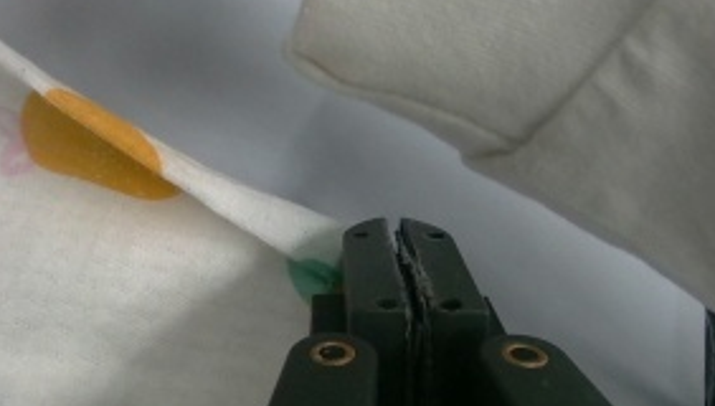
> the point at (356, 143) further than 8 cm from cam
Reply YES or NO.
YES.
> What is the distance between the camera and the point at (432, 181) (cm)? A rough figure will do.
Roughly 18 cm.
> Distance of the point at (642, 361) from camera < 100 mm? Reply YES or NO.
NO.
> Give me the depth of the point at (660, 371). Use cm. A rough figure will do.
It's 20 cm away.
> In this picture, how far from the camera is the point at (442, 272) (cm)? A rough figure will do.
That's 9 cm.
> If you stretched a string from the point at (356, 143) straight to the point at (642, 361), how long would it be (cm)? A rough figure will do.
Best guess: 13 cm.
